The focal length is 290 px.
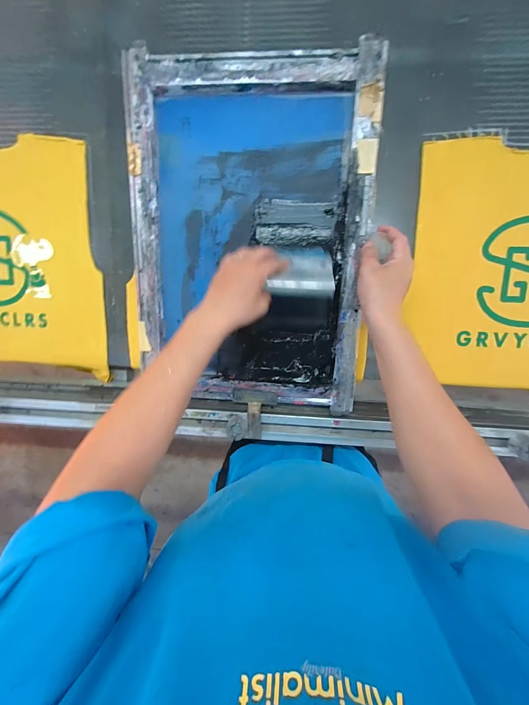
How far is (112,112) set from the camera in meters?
0.52

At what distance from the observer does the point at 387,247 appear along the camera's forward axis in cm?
43.6

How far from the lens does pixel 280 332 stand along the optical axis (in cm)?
54.1

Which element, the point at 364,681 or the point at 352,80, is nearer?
the point at 364,681

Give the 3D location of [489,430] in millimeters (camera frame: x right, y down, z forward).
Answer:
(408, 141, 526)

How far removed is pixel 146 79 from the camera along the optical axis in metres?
0.46

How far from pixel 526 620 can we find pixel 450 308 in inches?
17.79

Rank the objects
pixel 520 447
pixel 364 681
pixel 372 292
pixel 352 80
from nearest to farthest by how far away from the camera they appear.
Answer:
pixel 364 681 < pixel 372 292 < pixel 352 80 < pixel 520 447

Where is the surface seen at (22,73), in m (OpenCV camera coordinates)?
(-0.447, -0.514, 0.534)

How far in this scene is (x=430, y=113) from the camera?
484 mm

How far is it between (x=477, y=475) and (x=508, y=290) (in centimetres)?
39.6

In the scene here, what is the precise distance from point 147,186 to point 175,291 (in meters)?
0.18

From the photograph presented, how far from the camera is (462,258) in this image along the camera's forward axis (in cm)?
50.9

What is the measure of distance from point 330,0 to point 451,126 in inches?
11.42

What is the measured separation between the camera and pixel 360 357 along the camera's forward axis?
0.51m

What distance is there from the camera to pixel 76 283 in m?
0.56

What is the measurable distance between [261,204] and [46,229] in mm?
419

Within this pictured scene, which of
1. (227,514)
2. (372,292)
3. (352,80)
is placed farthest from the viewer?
(352,80)

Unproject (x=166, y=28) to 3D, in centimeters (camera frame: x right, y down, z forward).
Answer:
(-17.0, -56.6, 50.6)

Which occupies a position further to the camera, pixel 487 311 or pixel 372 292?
pixel 487 311

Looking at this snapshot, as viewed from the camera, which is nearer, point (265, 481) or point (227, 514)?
point (227, 514)

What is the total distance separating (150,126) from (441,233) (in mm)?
527

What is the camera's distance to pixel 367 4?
467 millimetres
